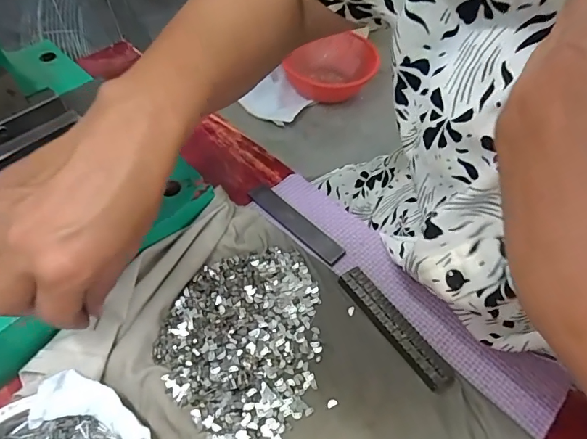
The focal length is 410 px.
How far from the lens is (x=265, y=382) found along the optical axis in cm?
27.3

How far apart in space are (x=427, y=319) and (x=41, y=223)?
25.9 centimetres

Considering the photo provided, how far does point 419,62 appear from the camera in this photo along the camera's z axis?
280 millimetres

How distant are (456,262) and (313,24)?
21.2 centimetres

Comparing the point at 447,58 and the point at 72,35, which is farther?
the point at 72,35

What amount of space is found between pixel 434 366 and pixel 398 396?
31 millimetres

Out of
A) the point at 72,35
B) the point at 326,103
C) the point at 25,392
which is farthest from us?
the point at 326,103

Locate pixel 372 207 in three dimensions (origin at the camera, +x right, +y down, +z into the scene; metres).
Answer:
(0.086, -0.013, 0.451)

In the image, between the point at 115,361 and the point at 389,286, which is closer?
the point at 115,361

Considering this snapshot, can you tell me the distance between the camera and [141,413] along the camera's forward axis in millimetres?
262

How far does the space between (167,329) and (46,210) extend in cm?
12.6

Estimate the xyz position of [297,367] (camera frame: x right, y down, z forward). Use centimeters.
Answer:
(0.2, 10.1, 28.0)

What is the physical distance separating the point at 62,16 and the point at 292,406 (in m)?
1.036

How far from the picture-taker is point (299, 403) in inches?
10.56

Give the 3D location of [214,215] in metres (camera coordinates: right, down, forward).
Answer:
(-0.061, -0.003, 0.320)

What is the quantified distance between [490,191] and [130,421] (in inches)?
9.56

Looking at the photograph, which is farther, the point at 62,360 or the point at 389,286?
the point at 389,286

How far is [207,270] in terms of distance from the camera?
1.032ft

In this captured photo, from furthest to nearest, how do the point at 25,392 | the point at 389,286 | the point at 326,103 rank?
the point at 326,103 → the point at 389,286 → the point at 25,392

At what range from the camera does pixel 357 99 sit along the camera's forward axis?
153.7 cm

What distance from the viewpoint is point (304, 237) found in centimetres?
34.2

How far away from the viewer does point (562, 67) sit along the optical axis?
5.51 inches

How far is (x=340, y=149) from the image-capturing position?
1448mm
